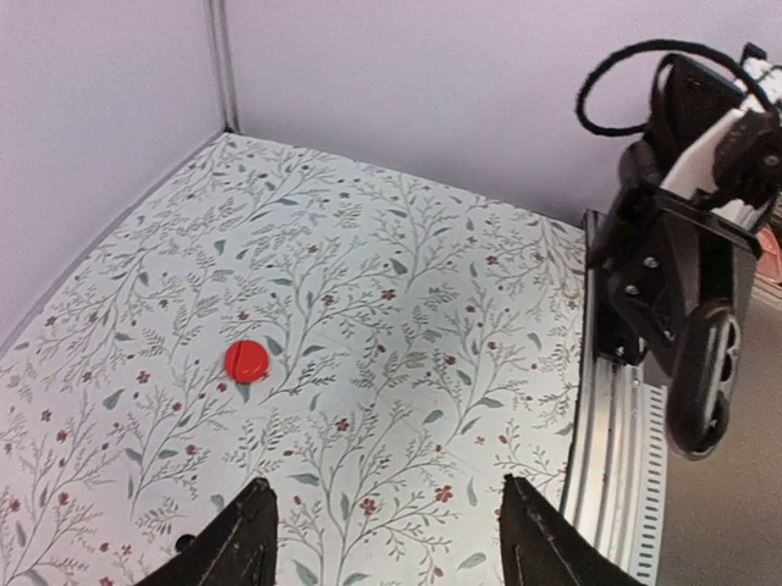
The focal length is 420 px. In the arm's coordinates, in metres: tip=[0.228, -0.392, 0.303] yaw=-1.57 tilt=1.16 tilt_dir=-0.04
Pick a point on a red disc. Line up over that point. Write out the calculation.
Red disc: at (246, 357)
Going straight down, the gripper lands at: (357, 560)
Gap right in the image: about -0.127 m
Gap up in the image: about 0.198 m
Image right, in the arm's axes = (cos(yaw), sin(yaw)) = (cos(-1.57), sin(-1.57)) = (0.001, -1.000)
Image up, in the arm's axes = (-sin(yaw), cos(yaw)) = (1.000, 0.001)
Move = gap right * image right + gap up * image up = -0.127 * (0.001, -1.000) + 0.198 * (1.000, 0.001) = (0.198, 0.127) m
Target = tip + move = (0.228, -0.392) + (0.198, 0.127) = (0.426, -0.265) m
Distance to move = sqrt(0.198^2 + 0.127^2) = 0.235 m
Lined up before the move (within 0.02 m)? 0.235 >= 0.02, so no
